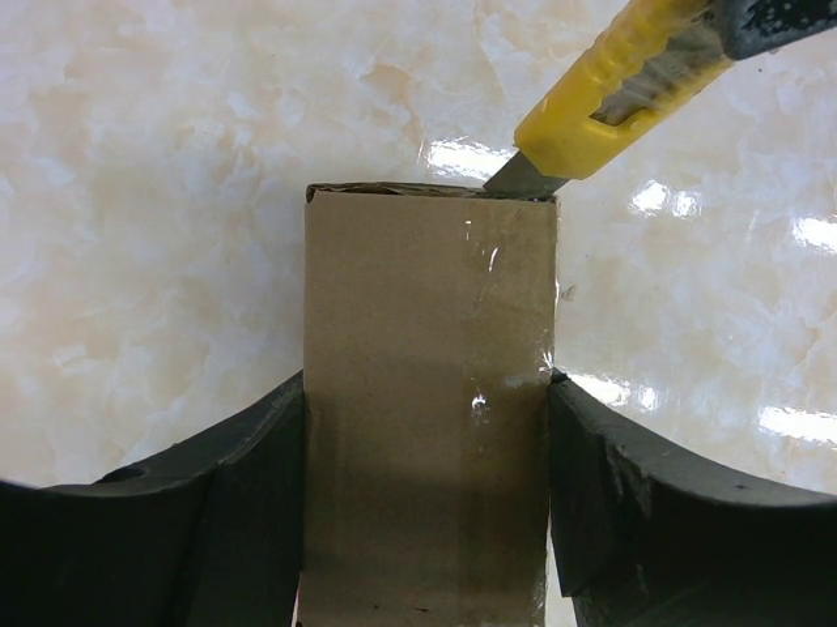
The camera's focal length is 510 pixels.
From the jaws, how far left or right is the yellow plastic utility knife seen at <615, 105>, in centimeters? Answer in JSON. Positive means right. Answer: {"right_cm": 3.3}
How far into the scene is the yellow plastic utility knife seen at <615, 105>, counting from the camera, in centimeters? Answer in JSON. Answer: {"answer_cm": 9.2}
